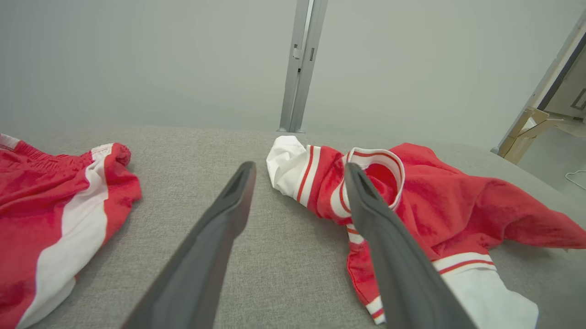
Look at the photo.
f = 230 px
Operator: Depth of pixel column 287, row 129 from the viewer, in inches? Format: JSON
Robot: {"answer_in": 29.8}
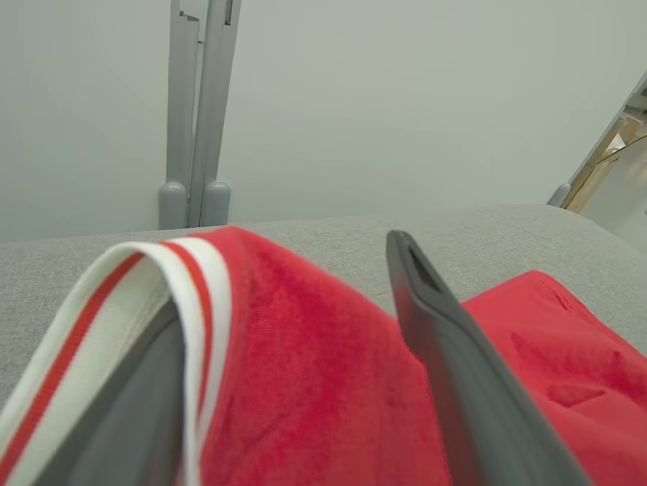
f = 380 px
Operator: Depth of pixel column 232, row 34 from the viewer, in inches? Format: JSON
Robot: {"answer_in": 17.4}
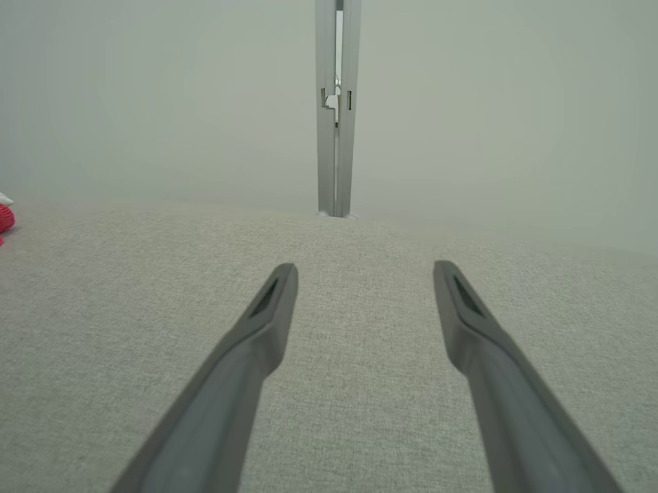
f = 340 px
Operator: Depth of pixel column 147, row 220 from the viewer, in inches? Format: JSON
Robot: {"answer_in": 17.1}
